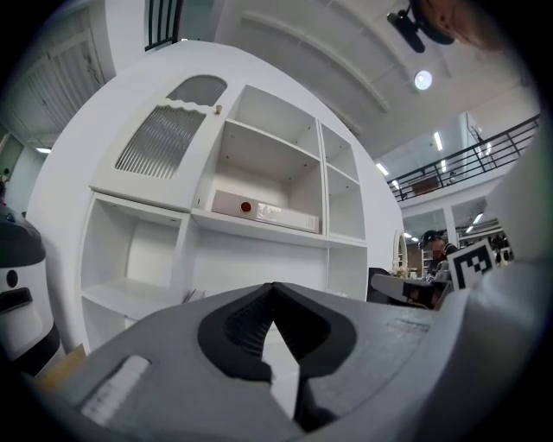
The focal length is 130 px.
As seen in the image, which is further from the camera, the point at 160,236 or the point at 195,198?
the point at 160,236

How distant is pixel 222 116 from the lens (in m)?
0.33

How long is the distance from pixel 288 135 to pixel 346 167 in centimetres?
41.2

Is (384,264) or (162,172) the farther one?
(384,264)

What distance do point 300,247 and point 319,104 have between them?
1.74m

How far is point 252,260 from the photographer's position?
1.810ft

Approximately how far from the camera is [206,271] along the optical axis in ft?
1.52

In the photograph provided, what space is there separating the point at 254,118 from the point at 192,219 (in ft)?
2.19

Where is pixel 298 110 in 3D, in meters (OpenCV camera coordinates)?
(0.124, -0.575, 0.561)

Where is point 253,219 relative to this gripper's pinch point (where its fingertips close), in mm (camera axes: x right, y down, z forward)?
(-63, -54, 220)

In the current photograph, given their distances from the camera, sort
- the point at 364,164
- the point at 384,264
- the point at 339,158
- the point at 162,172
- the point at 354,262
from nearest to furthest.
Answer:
1. the point at 162,172
2. the point at 354,262
3. the point at 339,158
4. the point at 384,264
5. the point at 364,164

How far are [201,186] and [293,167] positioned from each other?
40.4cm

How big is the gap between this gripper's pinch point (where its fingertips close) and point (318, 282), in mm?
683

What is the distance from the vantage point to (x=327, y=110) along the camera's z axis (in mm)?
1305

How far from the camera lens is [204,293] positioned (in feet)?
1.30

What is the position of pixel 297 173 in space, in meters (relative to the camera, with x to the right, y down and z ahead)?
(0.110, -0.225, 0.609)

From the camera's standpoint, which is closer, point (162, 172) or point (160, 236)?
point (162, 172)

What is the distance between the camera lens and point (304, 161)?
1.685 ft

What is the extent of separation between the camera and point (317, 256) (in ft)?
2.32

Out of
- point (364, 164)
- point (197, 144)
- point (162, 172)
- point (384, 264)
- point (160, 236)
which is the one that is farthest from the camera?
point (364, 164)

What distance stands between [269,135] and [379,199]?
63.61 inches

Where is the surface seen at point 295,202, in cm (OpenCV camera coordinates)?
(10.2, -8.6, 62.4)

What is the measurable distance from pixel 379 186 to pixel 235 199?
1.95m

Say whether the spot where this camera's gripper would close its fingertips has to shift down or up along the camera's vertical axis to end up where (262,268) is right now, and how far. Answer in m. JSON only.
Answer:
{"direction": "down", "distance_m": 0.166}

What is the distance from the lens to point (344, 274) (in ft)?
2.03

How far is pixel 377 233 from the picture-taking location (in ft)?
3.74

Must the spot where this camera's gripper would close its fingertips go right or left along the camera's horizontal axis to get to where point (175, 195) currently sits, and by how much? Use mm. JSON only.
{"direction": "left", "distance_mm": 226}
